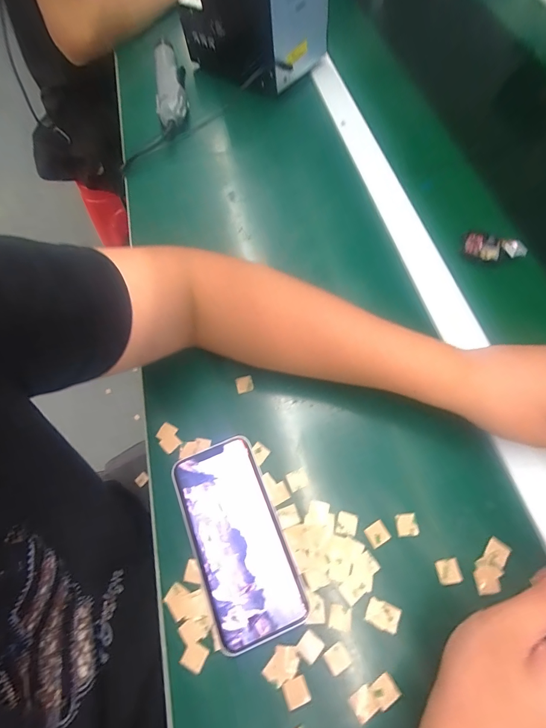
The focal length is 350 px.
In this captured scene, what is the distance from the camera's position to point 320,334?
10.94 inches

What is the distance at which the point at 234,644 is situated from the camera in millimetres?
253

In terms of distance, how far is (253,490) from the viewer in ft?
0.963

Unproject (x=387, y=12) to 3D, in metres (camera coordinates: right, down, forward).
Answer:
(0.326, -0.997, 1.003)

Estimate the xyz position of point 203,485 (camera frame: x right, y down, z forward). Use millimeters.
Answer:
(-58, 102, 298)

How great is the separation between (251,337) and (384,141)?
1.337 metres

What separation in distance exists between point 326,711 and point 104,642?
172 mm

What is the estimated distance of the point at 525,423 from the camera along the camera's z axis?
0.256 meters

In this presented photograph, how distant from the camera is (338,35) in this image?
930 mm

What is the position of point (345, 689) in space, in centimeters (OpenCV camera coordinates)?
(5.0, 22.5, 24.4)

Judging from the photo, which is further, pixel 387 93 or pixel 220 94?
pixel 387 93

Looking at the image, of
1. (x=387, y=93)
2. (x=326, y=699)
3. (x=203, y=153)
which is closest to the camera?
(x=326, y=699)

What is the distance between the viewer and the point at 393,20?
1.006 metres

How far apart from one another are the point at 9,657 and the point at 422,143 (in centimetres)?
157.8

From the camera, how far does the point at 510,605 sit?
21.0 centimetres

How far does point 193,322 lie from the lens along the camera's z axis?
0.279 m

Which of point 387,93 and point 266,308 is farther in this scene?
point 387,93

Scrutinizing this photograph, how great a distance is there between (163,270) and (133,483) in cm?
34.1

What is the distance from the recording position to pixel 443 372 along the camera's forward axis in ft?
0.873

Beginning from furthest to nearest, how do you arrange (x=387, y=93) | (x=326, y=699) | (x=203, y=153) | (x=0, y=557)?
(x=387, y=93) > (x=203, y=153) > (x=326, y=699) > (x=0, y=557)

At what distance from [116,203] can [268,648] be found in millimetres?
1075

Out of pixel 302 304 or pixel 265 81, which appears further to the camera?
pixel 265 81

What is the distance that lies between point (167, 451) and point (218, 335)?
0.394 feet
